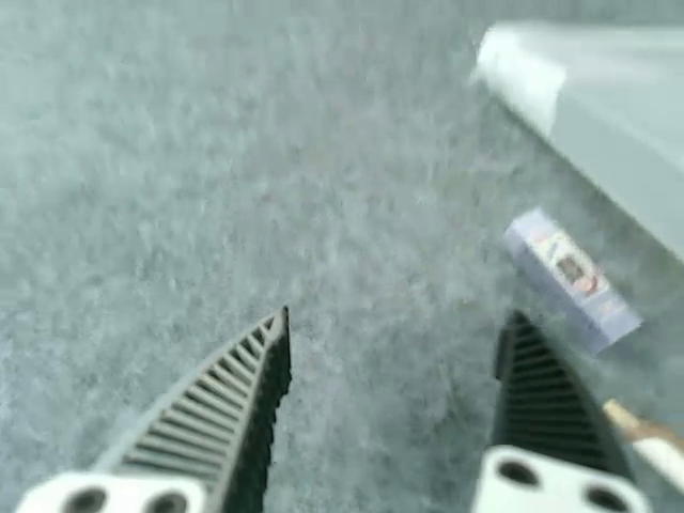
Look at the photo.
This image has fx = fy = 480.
Prompt: Tell me the width of the small box in the real world. In centimetres, please. Leave out the unit.
Response: 2.0

Prompt: The length of the small box is what (centimetres)? Leave out the unit.
Response: 5.6

Prompt: What is the depth value of the small box (centimetres)? Leave out the unit.
Response: 18.2

